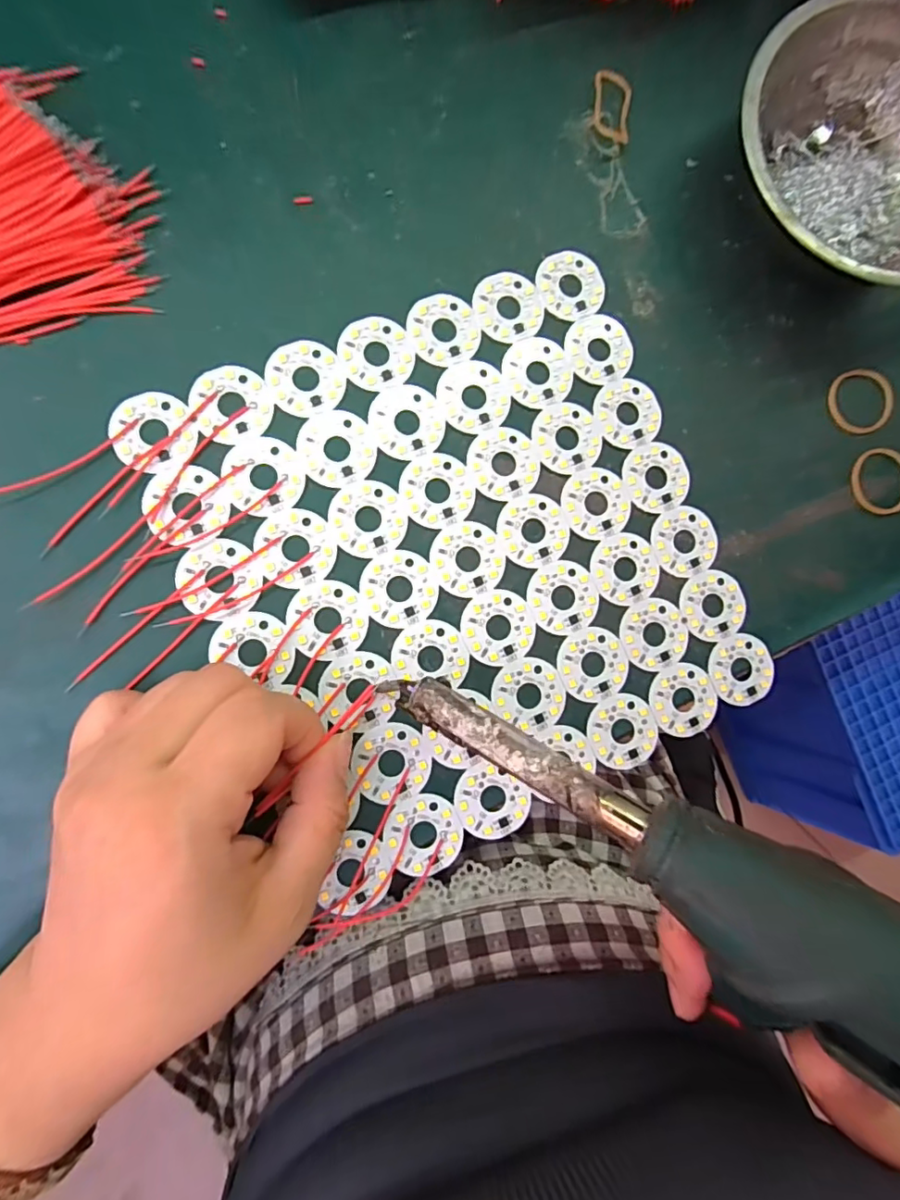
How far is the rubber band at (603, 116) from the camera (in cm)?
24.9
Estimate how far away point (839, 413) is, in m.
0.26
